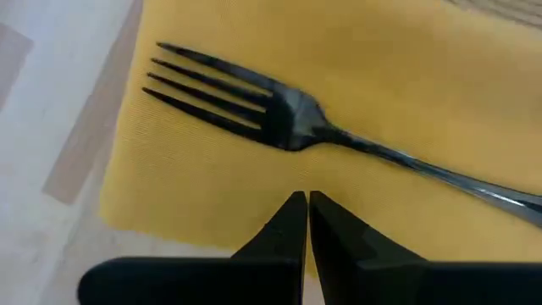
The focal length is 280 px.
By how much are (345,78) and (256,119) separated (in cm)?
4.2

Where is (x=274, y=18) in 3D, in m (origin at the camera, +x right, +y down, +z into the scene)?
(0.001, -0.058, 0.115)

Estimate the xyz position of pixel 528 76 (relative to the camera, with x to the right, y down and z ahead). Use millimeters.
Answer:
(109, -34, 116)

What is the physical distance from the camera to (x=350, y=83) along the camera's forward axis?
0.388 ft

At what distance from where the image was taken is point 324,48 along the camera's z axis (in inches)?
4.58

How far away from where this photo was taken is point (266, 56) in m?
0.12

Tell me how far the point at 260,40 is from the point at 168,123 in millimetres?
53

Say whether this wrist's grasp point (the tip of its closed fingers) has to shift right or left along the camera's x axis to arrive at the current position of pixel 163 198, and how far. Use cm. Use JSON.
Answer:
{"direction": "left", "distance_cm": 5.8}

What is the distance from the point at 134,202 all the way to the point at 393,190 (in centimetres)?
11.5

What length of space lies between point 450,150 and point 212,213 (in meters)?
0.11

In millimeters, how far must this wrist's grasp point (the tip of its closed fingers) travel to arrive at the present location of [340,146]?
32

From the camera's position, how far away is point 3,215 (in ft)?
0.38

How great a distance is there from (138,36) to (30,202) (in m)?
0.08

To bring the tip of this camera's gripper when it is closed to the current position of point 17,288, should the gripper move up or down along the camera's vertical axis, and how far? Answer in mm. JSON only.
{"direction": "down", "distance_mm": 40}

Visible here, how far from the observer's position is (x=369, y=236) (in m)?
0.07

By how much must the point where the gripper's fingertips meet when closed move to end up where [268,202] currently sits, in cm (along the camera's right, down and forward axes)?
(-1.3, 0.2, 1.3)

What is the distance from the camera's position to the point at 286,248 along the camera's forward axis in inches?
2.38

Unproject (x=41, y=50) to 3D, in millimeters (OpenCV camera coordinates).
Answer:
(-91, -41, 107)

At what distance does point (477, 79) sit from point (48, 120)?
0.18m

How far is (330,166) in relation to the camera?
121 millimetres

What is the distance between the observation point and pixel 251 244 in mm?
62

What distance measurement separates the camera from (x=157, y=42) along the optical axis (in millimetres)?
112
